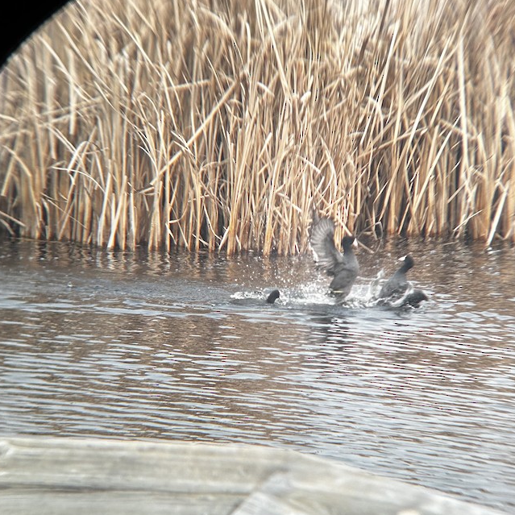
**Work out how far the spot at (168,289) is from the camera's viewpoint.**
4.75m

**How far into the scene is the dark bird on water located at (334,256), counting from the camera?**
4.61m

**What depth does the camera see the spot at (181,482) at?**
3.91m

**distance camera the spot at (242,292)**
4.74m

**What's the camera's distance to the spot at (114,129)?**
4.99m

